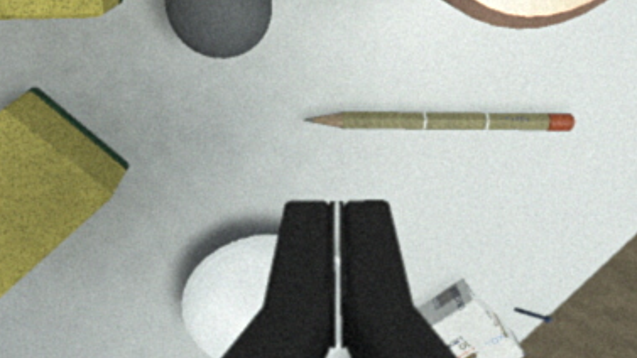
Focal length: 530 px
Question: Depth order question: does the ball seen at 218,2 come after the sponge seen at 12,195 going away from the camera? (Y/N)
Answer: N

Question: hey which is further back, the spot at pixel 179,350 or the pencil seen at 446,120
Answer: the spot at pixel 179,350

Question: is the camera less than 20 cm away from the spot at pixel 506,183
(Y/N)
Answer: N

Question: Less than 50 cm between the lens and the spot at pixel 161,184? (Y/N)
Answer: Y

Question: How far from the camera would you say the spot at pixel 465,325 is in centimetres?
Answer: 30.6 cm

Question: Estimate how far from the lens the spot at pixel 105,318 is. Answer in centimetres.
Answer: 31.5 cm

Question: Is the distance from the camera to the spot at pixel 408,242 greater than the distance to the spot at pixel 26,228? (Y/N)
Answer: Y

